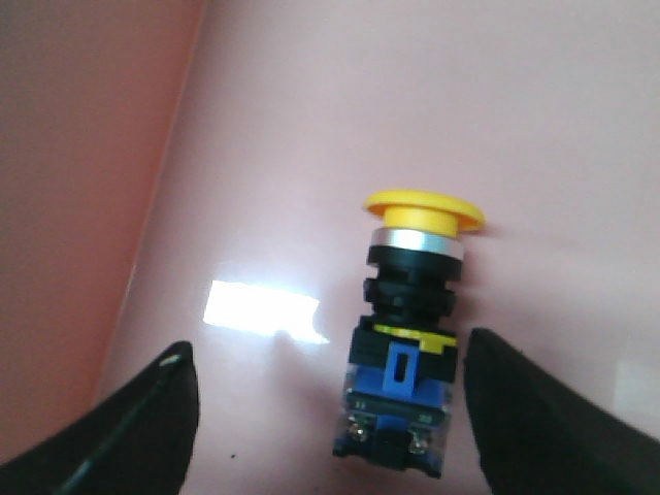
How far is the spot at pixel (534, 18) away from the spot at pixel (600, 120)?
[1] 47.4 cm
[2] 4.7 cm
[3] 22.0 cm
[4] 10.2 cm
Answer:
2
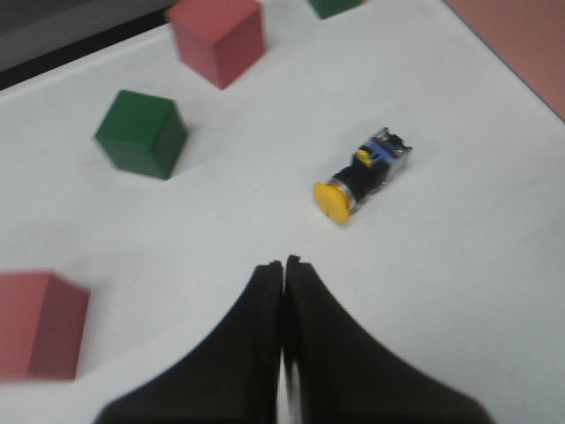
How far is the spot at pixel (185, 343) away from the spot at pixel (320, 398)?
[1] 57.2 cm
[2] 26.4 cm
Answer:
2
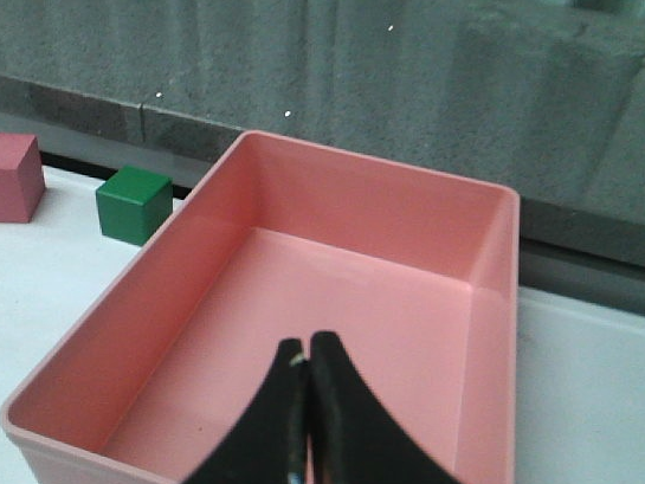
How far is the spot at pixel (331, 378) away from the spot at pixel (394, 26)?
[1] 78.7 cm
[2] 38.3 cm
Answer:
1
